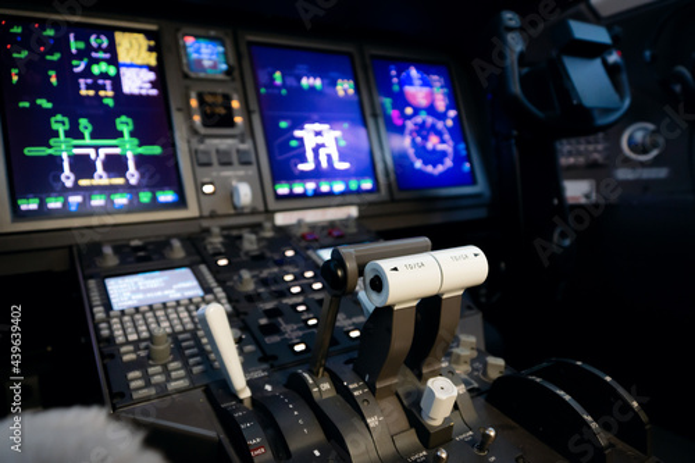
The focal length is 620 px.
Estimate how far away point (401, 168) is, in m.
1.09
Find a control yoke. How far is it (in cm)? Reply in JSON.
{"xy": [565, 77], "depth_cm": 91.1}
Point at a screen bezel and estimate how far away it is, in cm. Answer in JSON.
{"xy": [262, 132], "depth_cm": 98.2}
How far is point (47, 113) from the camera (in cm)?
85.5
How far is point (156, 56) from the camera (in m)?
0.95
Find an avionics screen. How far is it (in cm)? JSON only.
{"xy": [312, 123], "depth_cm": 103.4}
